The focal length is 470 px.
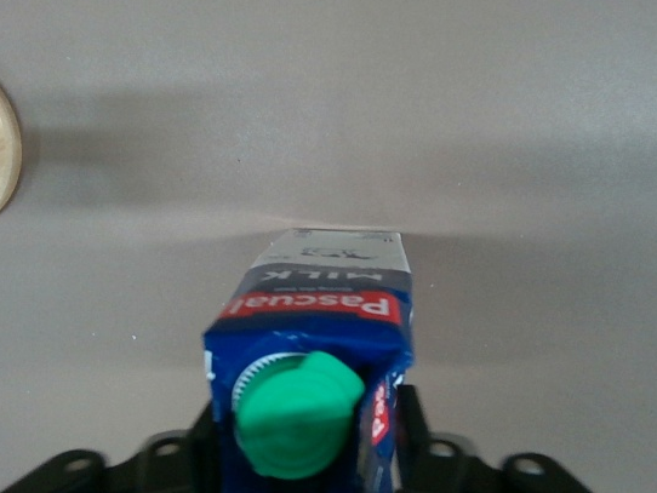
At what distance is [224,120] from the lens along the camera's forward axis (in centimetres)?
30.3

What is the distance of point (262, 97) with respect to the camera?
298 mm

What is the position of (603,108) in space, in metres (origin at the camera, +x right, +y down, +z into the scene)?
(0.170, -0.086, 0.283)

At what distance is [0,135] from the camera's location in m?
0.31

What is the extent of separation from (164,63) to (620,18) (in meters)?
0.28

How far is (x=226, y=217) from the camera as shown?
0.32m

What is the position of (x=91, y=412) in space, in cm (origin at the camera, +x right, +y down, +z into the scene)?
(-17.8, 12.5, 35.6)

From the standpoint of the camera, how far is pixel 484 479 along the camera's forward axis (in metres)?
0.11

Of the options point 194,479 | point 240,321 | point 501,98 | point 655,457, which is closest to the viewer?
point 194,479

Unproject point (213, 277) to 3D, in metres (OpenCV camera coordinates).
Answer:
(-0.079, 0.022, 0.326)

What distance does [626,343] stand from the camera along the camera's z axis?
0.31m

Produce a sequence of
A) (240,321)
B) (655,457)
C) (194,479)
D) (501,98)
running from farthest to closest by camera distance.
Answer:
1. (655,457)
2. (501,98)
3. (240,321)
4. (194,479)

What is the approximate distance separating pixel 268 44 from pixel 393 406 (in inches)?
9.37

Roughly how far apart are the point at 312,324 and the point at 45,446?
34.1 centimetres

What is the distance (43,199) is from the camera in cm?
32.4

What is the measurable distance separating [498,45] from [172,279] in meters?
0.26

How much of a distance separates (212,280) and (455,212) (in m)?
0.17

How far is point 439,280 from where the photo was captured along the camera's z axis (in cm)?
31.4

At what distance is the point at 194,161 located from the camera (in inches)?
12.22

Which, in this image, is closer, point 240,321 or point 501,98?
point 240,321

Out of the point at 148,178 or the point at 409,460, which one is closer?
the point at 409,460

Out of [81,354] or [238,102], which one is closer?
[238,102]

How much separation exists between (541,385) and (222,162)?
268 millimetres
